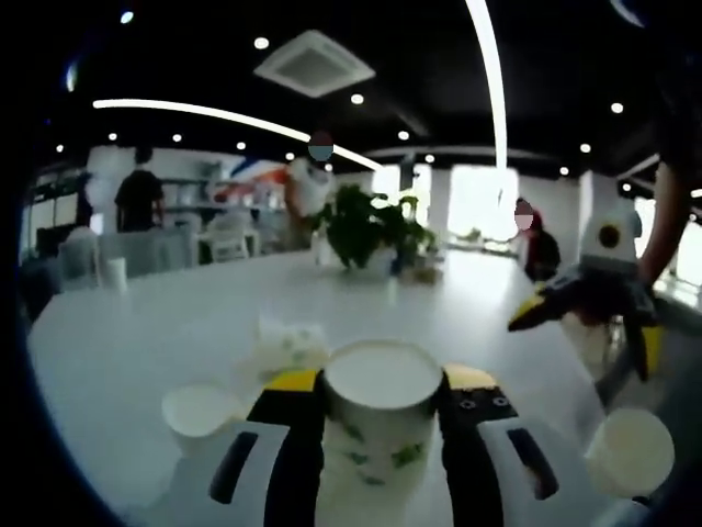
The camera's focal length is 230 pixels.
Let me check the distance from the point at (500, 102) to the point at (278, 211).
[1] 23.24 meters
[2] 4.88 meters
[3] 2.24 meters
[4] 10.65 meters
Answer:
[2] 4.88 meters
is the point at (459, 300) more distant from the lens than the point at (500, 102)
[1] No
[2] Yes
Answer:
[1] No
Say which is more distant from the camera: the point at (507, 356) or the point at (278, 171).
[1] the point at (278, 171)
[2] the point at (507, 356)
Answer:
[1] the point at (278, 171)
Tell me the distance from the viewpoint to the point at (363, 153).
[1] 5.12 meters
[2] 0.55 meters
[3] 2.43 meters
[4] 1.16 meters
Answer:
[1] 5.12 meters
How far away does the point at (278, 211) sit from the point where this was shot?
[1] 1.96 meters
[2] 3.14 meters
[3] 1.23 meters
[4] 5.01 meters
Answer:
[4] 5.01 meters
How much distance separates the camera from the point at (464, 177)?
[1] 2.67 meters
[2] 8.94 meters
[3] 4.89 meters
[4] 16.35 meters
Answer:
[3] 4.89 meters
